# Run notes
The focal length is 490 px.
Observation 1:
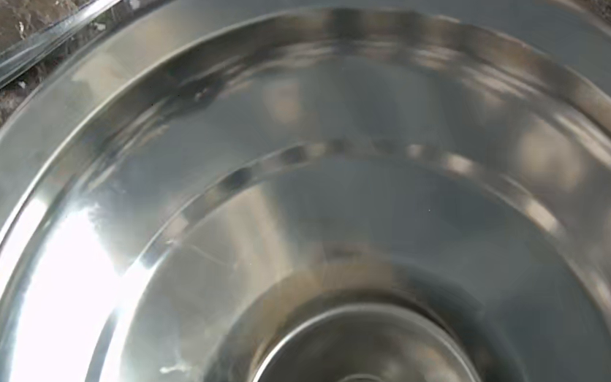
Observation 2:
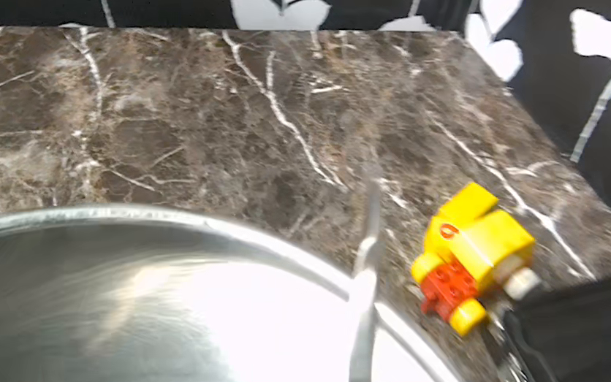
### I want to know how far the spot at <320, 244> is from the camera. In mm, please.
About 414 mm

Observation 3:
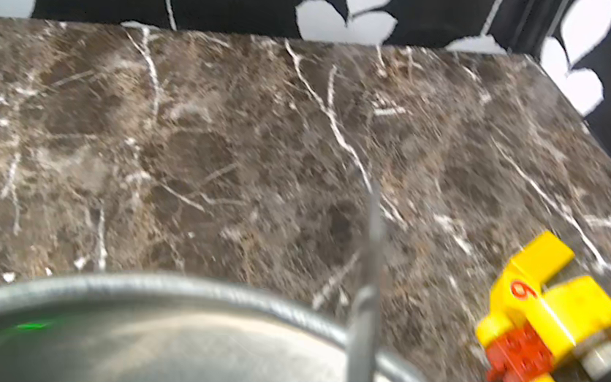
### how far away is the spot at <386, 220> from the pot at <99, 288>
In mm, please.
About 301 mm

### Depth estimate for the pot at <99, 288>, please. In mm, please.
About 157 mm

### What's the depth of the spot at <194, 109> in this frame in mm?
About 487 mm

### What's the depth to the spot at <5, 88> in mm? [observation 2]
About 496 mm

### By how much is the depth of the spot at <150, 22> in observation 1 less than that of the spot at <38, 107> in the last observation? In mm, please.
306 mm

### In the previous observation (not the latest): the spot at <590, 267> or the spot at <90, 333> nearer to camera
The spot at <90, 333>

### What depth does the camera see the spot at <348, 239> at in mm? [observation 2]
About 424 mm

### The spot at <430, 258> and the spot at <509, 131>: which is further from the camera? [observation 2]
The spot at <509, 131>

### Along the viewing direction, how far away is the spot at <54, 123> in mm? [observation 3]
About 447 mm

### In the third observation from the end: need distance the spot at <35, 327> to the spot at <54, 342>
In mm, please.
About 7 mm

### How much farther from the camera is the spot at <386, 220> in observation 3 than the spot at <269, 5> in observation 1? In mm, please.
272 mm

